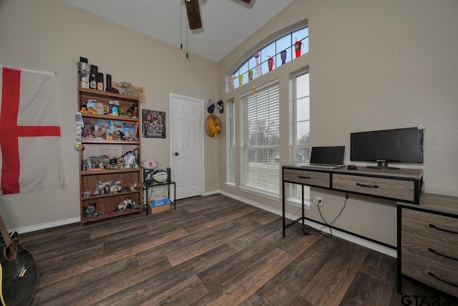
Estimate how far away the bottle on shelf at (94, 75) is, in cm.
240.5
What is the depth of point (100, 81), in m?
2.46
